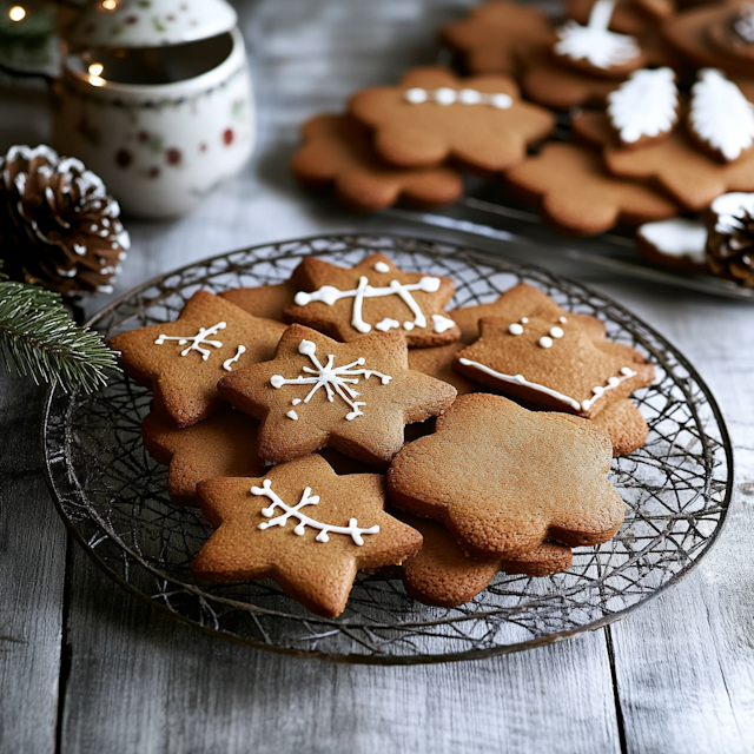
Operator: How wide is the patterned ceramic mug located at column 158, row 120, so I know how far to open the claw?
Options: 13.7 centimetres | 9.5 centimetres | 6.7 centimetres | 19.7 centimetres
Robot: 9.5 centimetres
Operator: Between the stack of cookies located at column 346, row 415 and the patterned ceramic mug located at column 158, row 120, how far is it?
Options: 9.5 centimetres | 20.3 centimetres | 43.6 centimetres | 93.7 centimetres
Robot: 20.3 centimetres
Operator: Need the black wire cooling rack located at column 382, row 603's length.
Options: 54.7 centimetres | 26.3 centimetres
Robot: 26.3 centimetres
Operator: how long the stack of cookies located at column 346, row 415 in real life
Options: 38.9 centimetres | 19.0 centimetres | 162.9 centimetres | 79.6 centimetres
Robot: 19.0 centimetres
